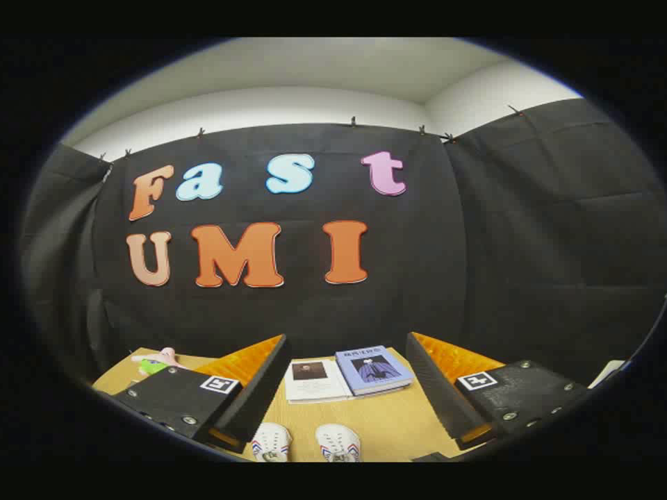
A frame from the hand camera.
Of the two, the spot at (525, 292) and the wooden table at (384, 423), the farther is the spot at (525, 292).
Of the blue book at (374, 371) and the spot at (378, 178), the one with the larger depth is the spot at (378, 178).
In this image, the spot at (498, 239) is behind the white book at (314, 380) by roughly 181 millimeters.
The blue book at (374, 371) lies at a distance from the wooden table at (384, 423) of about 208 millimeters.
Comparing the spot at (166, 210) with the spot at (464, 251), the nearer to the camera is the spot at (166, 210).
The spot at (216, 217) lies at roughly 843 millimeters from the camera.
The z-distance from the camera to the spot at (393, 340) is 885 millimeters.
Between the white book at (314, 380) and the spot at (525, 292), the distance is 895 millimeters.
